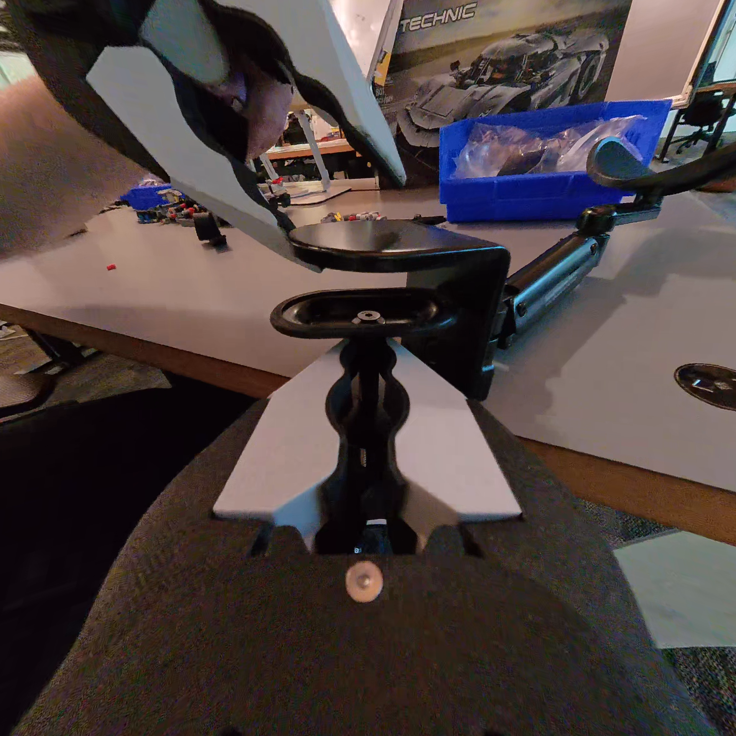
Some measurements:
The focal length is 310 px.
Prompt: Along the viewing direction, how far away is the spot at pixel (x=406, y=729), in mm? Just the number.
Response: 36

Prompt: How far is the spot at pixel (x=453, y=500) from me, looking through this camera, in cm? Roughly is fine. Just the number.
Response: 7

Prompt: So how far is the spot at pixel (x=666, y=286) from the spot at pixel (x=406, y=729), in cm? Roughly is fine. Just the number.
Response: 31

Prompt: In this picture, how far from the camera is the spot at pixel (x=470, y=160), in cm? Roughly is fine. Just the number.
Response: 39

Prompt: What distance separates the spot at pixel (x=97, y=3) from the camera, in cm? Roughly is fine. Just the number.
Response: 10

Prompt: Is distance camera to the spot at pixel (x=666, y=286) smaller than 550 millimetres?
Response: yes

